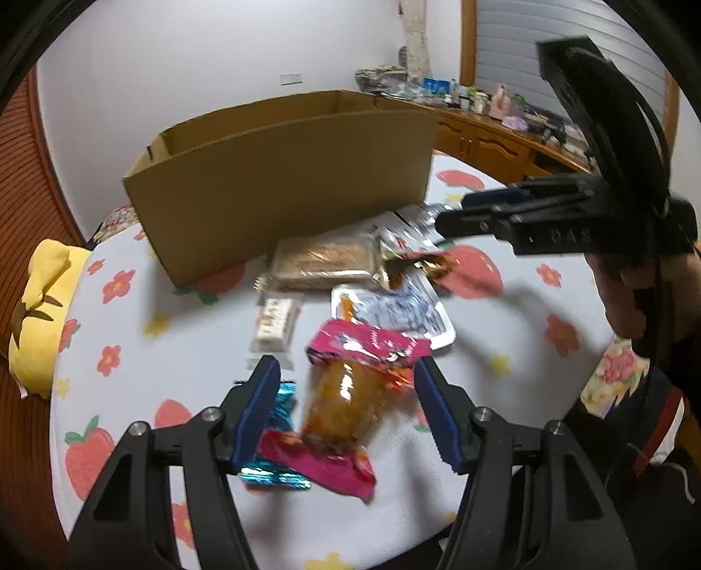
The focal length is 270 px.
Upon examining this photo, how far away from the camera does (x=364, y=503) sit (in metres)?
0.116

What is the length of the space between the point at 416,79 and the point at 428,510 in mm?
2327

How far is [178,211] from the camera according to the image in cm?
18.0

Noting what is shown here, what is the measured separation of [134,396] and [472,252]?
13.50 inches

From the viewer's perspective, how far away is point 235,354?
0.184 meters

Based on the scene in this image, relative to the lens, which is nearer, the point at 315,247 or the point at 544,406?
the point at 544,406

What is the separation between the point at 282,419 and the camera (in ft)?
0.455

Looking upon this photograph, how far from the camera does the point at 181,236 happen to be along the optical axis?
0.196m

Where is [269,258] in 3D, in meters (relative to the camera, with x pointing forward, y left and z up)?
(0.233, 0.070, 0.030)

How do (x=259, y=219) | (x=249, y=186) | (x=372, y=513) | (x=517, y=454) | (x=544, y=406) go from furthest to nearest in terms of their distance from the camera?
(x=259, y=219), (x=249, y=186), (x=544, y=406), (x=372, y=513), (x=517, y=454)

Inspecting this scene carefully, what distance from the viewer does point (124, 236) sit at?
30.8cm

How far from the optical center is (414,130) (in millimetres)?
236

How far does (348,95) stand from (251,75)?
5.812 ft

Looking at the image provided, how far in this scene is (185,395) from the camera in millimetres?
158

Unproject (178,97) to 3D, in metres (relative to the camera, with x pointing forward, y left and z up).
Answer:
(1.223, 1.181, 1.353)

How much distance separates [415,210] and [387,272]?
13.5cm

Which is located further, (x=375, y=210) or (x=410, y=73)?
(x=410, y=73)

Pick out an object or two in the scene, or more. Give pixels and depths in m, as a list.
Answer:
- open brown cardboard box (285, 184): 0.217 m
- strawberry-print tablecloth (132, 351): 0.179 m
- orange snack (346, 395): 0.130 m
